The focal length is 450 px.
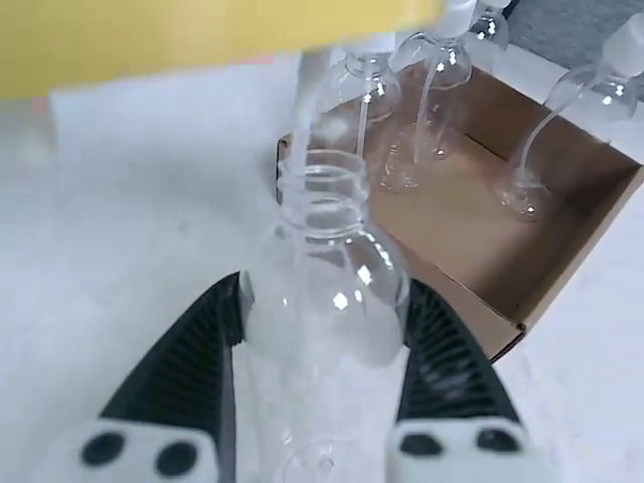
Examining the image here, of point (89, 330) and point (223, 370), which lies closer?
point (223, 370)

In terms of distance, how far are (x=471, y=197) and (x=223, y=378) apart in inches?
11.20

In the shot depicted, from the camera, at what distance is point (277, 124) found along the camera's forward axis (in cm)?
36.7

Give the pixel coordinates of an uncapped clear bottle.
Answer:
(327, 257)

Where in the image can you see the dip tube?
(304, 121)

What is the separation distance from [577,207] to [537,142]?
5.7 cm

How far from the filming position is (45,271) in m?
0.25

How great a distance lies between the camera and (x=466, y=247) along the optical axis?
12.36 inches

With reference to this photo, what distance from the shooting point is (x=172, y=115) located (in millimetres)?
352

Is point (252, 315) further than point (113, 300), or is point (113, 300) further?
point (113, 300)

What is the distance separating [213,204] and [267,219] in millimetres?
37

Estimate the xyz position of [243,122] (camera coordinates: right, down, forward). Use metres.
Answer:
(-0.070, -0.095, 0.360)

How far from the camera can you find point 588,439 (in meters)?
0.24

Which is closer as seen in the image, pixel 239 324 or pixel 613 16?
pixel 239 324

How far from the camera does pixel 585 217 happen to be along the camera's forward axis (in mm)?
316

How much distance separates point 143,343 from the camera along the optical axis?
0.23 m

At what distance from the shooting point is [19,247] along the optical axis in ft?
0.84

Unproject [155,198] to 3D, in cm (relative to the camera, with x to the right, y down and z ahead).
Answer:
(-11.4, -2.8, 29.5)

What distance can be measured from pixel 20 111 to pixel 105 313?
191mm
